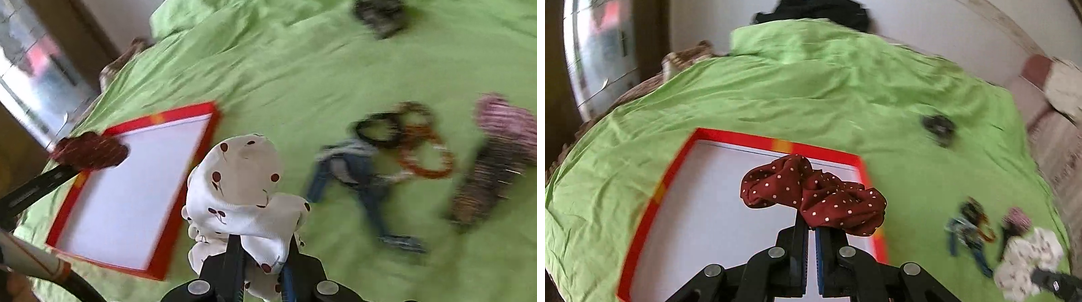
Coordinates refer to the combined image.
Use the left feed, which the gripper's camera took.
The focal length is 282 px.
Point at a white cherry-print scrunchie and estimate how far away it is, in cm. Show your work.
Pixel: (240, 191)
Edge pixels: (187, 191), (297, 231)
Span in pixels = √((297 - 187)² + (231 - 191)²) = 117 px
Real span ≈ 5.1 cm
Distance from the camera = focal length · real span / span in pixels = 282 · 5.1 / 117 = 12.3 cm
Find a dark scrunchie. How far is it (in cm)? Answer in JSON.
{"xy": [381, 13], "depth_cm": 37.9}
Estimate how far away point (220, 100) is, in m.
0.458
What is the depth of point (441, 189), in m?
0.214
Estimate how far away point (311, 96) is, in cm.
37.1
